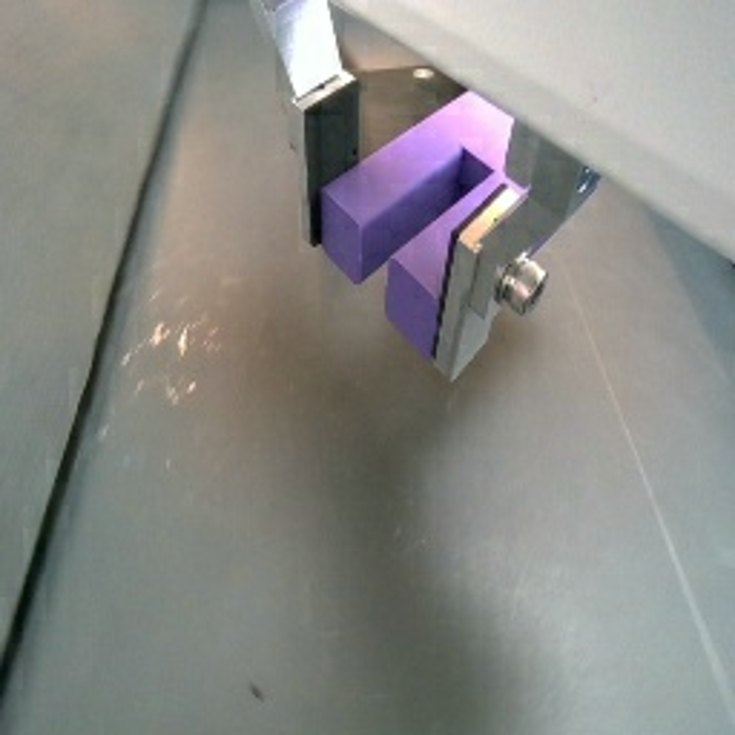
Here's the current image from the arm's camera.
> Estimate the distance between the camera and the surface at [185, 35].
roughly 39.7 centimetres
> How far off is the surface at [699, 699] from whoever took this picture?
roughly 15.0 centimetres
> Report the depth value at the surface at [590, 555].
roughly 17.4 centimetres
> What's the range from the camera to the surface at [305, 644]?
roughly 16.4 centimetres
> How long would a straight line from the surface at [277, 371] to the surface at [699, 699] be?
roughly 19.0 centimetres
